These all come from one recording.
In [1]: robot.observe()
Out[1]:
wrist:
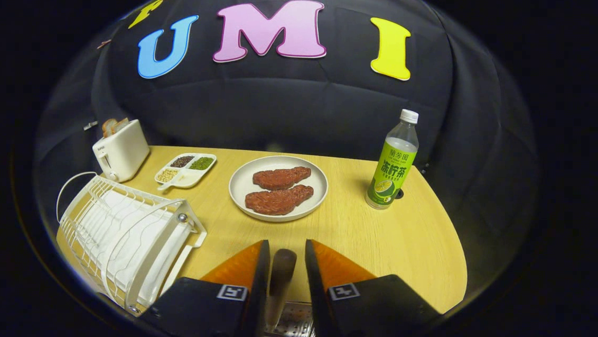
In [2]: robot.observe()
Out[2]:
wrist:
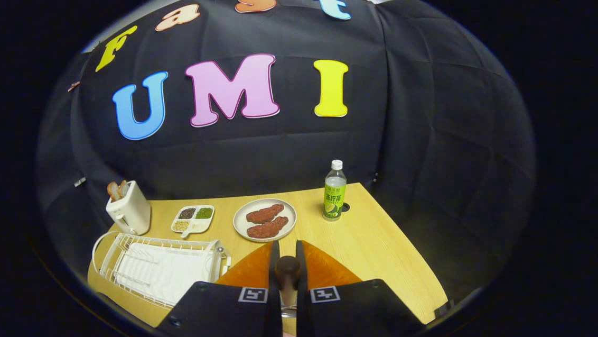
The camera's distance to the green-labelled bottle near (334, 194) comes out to 45.5 cm.
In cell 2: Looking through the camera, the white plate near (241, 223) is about 49.0 cm away.
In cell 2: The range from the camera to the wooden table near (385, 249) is 37.0 cm.
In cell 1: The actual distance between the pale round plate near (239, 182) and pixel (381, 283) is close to 33.5 cm.
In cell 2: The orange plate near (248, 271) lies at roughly 8.4 cm from the camera.
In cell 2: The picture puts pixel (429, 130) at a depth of 58.3 cm.
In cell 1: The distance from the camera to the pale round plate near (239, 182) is 34.8 cm.
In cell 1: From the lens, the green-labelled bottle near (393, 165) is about 25.4 cm away.
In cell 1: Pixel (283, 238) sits 25.0 cm from the camera.
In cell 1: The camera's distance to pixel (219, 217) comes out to 27.6 cm.
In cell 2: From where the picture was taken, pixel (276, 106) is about 62.8 cm away.
